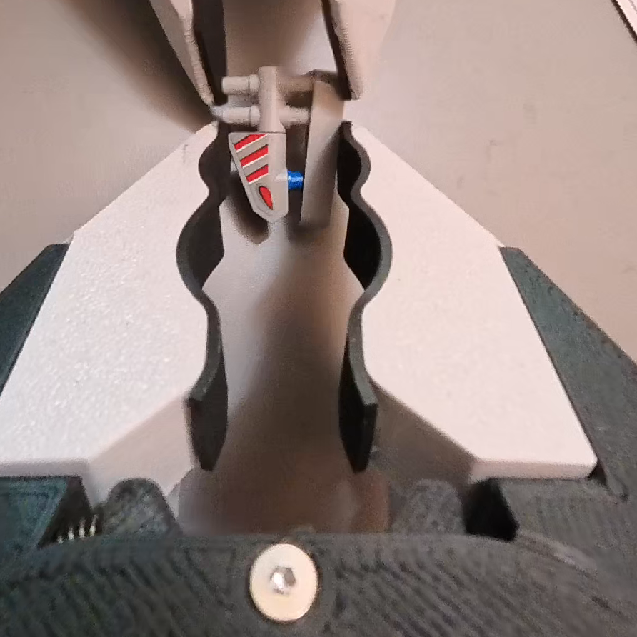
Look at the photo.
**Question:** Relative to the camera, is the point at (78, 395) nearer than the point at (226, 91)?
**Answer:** yes

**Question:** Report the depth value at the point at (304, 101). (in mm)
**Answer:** roughly 137 mm

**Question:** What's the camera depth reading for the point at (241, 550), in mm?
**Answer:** roughly 58 mm

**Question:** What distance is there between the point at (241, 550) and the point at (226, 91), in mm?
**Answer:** roughly 111 mm

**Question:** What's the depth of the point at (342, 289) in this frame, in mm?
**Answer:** roughly 154 mm

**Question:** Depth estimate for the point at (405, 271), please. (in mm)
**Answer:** roughly 90 mm

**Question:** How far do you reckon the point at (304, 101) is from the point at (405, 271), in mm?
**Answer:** roughly 69 mm

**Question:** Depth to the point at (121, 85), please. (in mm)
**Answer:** roughly 140 mm

